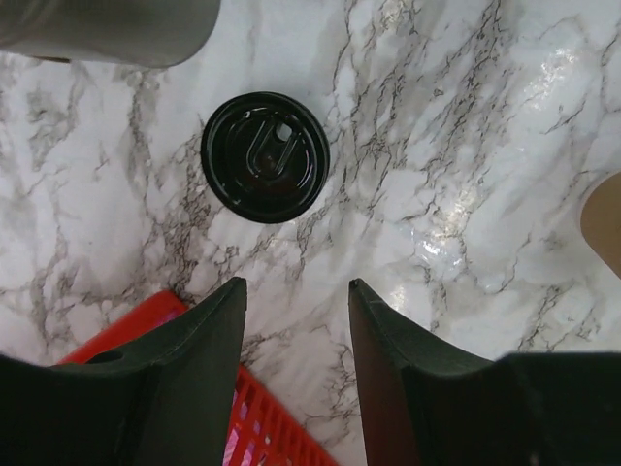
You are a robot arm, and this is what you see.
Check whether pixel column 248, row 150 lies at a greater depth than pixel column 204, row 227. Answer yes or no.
no
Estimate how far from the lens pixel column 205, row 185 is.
about 31.0 centimetres
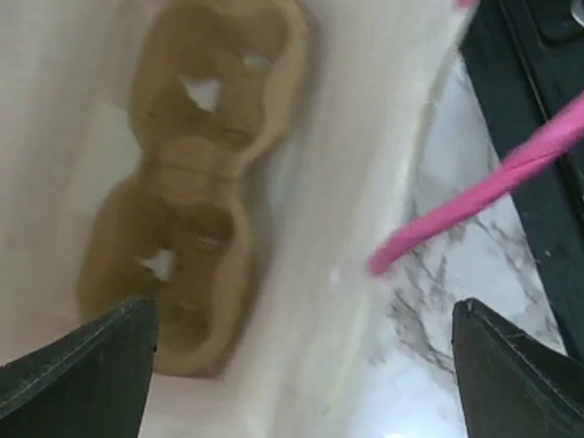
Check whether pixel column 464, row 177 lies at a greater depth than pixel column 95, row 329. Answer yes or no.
yes
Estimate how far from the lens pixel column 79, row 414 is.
about 10.6 centimetres
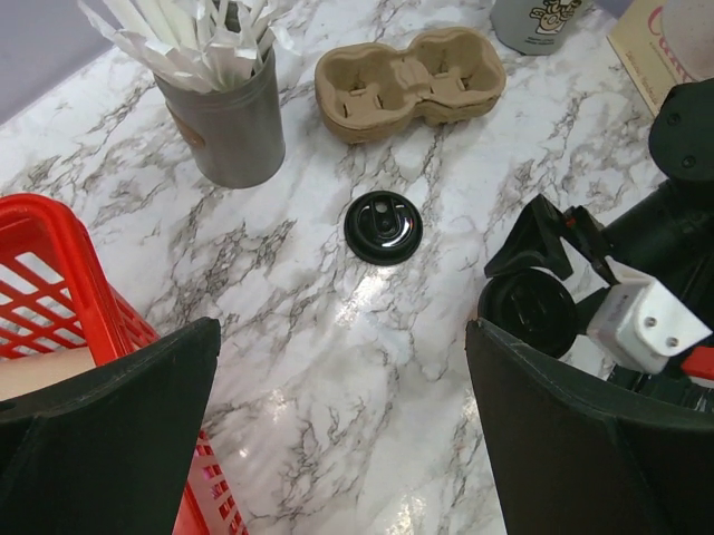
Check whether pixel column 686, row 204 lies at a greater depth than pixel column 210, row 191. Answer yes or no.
no
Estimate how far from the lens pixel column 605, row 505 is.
about 6.8 centimetres
